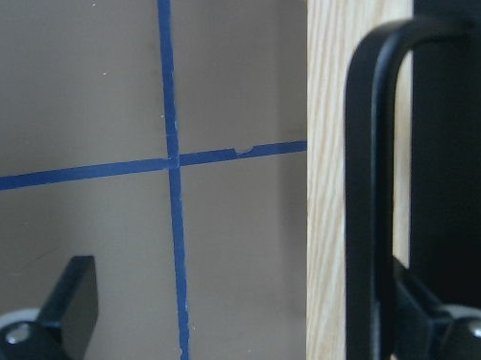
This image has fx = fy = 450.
Does the end effector need a leftward or rightward shift to align with the long black metal bar handle?
=> It's right for the long black metal bar handle.
Identify whether the end effector should move up or down in the wrist image to point at the long black metal bar handle.
=> Head up to aim at the long black metal bar handle.
What is the depth value of the long black metal bar handle?
=> About 0.115 m.
